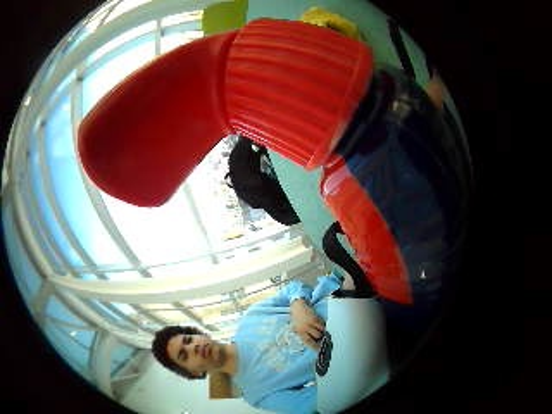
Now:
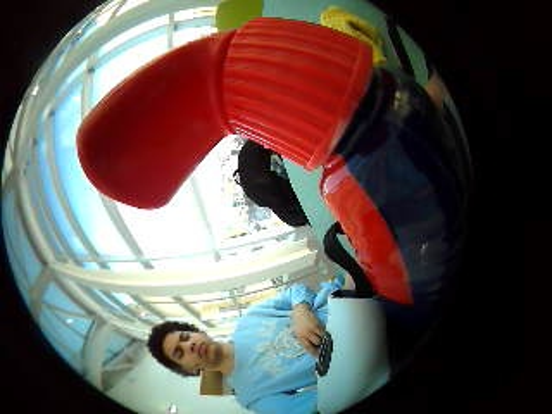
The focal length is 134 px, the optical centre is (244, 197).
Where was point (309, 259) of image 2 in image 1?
[306, 256]
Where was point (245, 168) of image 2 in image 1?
[236, 170]
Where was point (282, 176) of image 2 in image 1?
[271, 177]
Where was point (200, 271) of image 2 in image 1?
[199, 276]
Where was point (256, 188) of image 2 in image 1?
[248, 190]
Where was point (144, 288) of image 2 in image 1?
[143, 297]
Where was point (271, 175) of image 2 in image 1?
[262, 176]
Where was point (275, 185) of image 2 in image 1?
[265, 186]
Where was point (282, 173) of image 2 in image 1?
[271, 174]
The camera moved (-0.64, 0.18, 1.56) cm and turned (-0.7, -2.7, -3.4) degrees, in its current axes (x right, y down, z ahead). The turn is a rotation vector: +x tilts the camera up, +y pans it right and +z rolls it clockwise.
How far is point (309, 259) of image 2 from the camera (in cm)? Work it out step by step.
Match in image 1: (306, 256)
Lens distortion: too large to triangulate
Depth ≈ 129.0 cm
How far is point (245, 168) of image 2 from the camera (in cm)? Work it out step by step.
Match in image 1: (236, 170)
Lens distortion: small
With the camera's turn undone = (236, 170) rotated by (0.7, 2.7, 3.4) degrees = (244, 168)
Parallax in x = 244 - 245 = -1 px, too small to triangulate
Depth ≈ 70.7 cm
